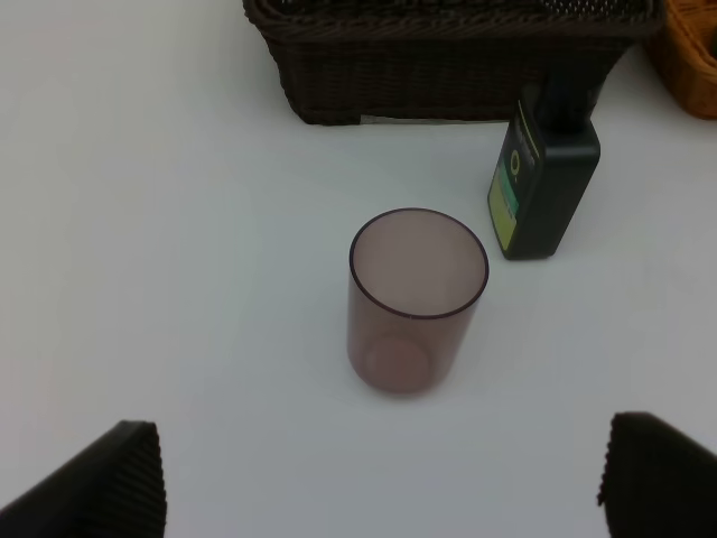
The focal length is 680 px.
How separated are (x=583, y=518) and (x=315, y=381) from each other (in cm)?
16.5

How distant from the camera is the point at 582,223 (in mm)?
507

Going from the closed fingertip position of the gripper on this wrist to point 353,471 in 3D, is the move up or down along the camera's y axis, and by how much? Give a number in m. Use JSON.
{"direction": "down", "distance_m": 0.079}

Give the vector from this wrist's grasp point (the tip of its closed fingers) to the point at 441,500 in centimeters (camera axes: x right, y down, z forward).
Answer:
(3.8, 9.2, 24.2)

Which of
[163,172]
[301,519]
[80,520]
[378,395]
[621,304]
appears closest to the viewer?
[80,520]

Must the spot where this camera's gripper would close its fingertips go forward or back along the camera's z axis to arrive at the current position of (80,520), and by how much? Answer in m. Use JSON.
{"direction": "back", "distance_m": 0.033}

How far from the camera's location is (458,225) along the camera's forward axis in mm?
353

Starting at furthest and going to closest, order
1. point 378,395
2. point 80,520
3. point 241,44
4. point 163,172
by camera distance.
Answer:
point 241,44, point 163,172, point 378,395, point 80,520

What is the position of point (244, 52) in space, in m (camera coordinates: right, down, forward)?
(-0.108, -0.198, 0.617)

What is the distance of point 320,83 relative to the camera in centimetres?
51.4

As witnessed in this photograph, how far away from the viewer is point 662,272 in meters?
0.48

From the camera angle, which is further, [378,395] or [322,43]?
[322,43]

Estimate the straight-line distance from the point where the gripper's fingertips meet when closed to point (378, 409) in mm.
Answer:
278

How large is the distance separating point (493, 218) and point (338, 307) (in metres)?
0.13

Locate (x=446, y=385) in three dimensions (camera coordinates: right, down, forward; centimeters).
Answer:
(5.0, 6.9, 41.1)

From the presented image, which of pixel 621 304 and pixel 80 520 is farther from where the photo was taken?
pixel 621 304

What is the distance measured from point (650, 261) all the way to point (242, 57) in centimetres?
38.3

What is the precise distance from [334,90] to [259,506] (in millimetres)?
309

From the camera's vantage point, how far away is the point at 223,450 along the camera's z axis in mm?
376

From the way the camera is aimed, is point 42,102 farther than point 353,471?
Yes

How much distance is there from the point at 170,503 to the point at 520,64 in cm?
37.9

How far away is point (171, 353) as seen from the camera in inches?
16.23

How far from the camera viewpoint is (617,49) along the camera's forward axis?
482 mm

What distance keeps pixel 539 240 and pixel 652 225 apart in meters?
0.11

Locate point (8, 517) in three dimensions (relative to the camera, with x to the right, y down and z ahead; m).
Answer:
(-0.045, 0.031, 0.087)

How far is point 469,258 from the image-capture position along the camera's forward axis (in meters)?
0.35

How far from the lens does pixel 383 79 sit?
1.683ft
